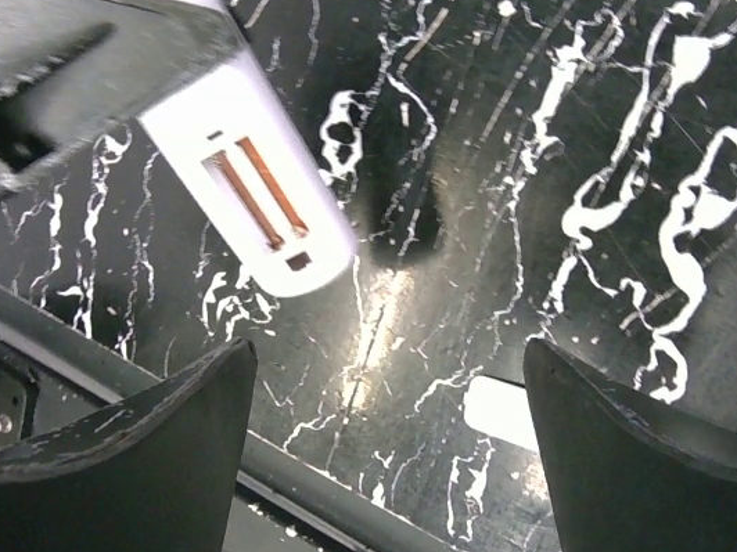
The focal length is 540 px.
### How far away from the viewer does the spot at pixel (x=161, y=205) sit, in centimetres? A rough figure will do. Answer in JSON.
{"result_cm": 34}

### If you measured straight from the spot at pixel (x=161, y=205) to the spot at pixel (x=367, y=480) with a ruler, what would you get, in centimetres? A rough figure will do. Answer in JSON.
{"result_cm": 20}

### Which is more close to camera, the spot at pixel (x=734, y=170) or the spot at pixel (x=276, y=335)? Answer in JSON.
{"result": "spot at pixel (x=734, y=170)"}

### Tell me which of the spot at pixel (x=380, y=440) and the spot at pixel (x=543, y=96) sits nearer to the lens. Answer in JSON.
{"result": "spot at pixel (x=543, y=96)"}

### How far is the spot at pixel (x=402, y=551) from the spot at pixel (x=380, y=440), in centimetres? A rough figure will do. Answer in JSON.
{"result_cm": 6}

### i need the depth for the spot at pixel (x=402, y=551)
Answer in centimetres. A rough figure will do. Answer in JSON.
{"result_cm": 29}

